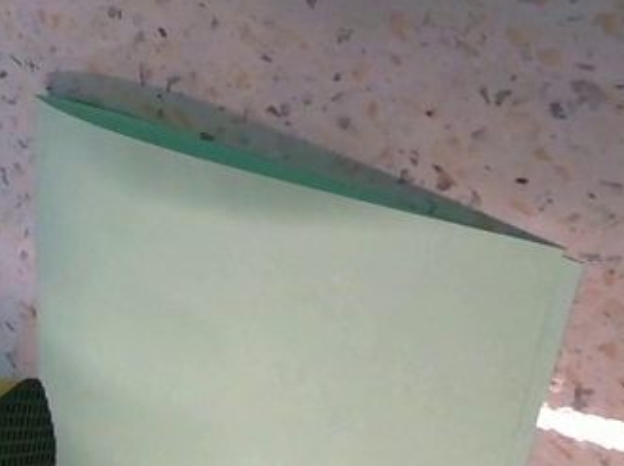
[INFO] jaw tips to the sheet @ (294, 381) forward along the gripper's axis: 1.0in
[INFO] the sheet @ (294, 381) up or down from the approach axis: down
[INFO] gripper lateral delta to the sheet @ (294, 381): left 0.3in
